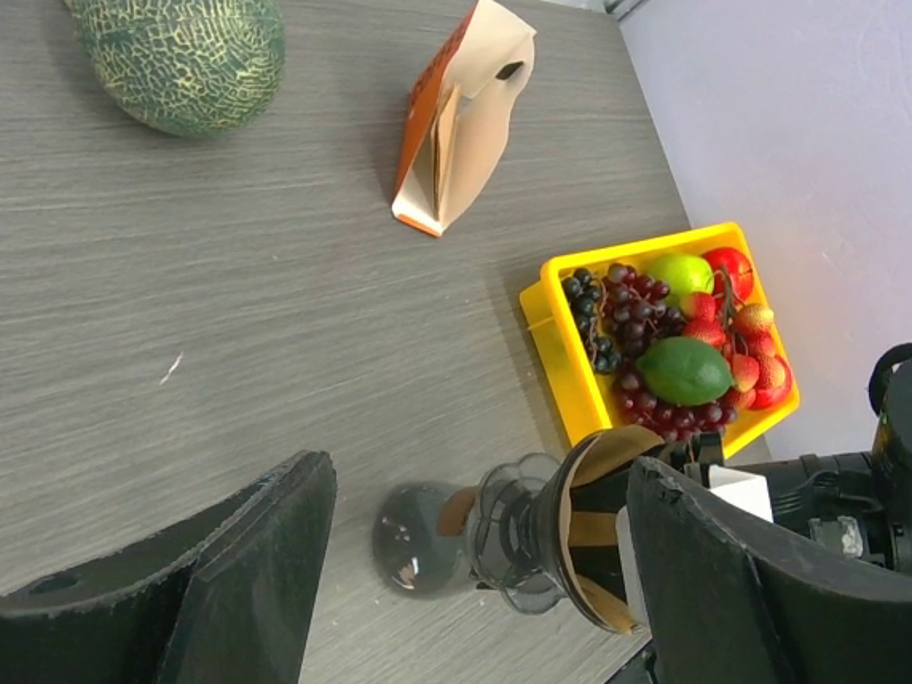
Drag the green fruit seen at (x=684, y=370) horizontally toward the nearest side edge of the frame. Which of its sides is at the back, right or left?
=> left
If you read the image row by row starting at the top edge, which of the green textured ball or the green fruit seen at (x=684, y=370) comes up first?
=> the green textured ball
Rotate this picture by 180°. Which side is the green fruit seen at (x=684, y=370) on relative to the green textured ball, left or right?
=> left
If the rule is 'grab the green textured ball unless it is closer to the camera than the green fruit seen at (x=684, y=370)', should the green textured ball be grabbed?
=> no
Does `assert z(the green textured ball) <= z(the green fruit seen at (x=684, y=370))` pass, with z the distance along the camera's optical axis?
=> yes
